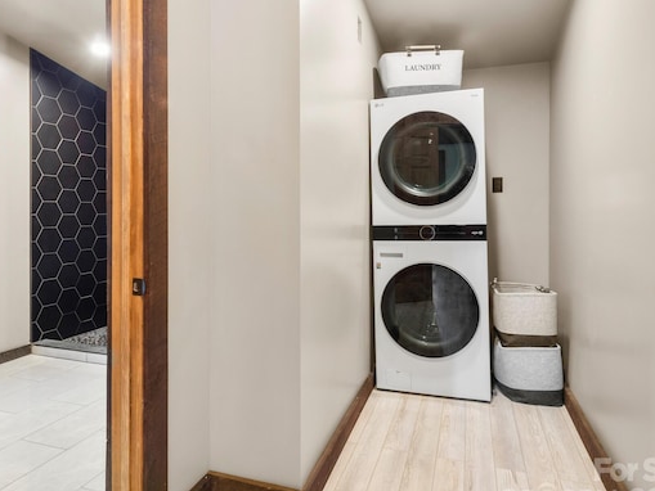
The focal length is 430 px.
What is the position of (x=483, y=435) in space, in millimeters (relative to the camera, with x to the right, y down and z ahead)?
(769, 937, 2209)

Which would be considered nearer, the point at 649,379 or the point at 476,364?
the point at 649,379

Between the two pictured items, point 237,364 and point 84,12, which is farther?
point 84,12

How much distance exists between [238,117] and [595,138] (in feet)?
5.26

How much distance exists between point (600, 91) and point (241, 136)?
5.15 feet

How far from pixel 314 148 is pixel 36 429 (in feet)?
6.67

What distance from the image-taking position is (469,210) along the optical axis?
8.48ft

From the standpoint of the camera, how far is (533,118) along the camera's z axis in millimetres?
3455

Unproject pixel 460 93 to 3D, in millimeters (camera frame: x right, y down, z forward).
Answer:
(785, -910, 2541)

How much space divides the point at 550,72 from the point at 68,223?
425 centimetres

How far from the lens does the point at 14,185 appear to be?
321 centimetres

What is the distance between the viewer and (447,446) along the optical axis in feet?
6.84

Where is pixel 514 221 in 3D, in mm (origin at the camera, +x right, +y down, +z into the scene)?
(1521, -201, 3560)

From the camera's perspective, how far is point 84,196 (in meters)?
3.95

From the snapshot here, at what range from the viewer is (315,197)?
5.44ft

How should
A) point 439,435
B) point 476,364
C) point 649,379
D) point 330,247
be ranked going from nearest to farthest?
point 649,379, point 330,247, point 439,435, point 476,364

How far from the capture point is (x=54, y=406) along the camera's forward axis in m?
2.49

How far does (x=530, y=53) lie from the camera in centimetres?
325

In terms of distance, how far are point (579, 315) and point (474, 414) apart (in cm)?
77

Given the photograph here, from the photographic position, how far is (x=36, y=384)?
2790 millimetres

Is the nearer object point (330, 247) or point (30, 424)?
point (330, 247)

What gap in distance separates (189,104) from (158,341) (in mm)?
809

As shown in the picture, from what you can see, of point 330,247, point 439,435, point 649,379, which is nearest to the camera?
point 649,379
